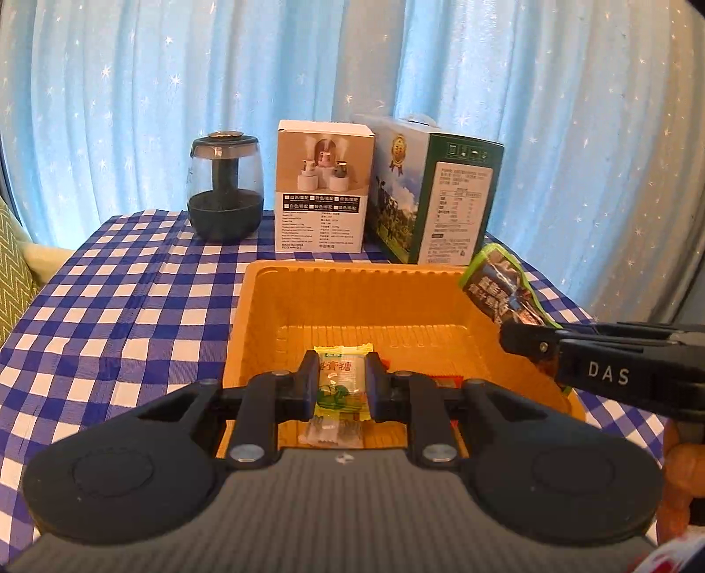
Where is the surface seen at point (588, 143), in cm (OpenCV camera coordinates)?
(63.6, -35.3, 62.4)

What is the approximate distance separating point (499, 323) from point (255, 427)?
17.7 cm

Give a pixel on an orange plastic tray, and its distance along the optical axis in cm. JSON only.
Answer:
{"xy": [352, 287], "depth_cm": 33.8}

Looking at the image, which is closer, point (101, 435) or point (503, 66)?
point (101, 435)

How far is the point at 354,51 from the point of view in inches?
20.65

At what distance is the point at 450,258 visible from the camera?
1.528ft

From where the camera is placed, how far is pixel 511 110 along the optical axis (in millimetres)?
665

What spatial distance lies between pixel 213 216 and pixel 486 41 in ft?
2.148

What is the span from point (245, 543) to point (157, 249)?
51.1 centimetres

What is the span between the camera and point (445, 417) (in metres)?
0.073

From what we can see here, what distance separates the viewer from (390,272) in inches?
13.28

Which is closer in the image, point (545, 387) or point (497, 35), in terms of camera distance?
point (545, 387)

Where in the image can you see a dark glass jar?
(224, 189)

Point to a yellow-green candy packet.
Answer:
(341, 378)

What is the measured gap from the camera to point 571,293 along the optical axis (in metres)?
0.871

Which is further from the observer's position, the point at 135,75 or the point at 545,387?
the point at 135,75

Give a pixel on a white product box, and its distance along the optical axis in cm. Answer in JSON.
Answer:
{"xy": [324, 185], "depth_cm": 45.3}

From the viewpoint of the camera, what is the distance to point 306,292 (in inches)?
13.18

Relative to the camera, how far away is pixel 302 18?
587mm

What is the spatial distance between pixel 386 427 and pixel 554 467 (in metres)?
0.224

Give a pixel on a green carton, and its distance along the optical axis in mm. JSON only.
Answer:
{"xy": [432, 198], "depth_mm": 404}

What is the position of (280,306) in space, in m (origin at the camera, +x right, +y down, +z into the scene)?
(-0.064, 0.028, 0.334)
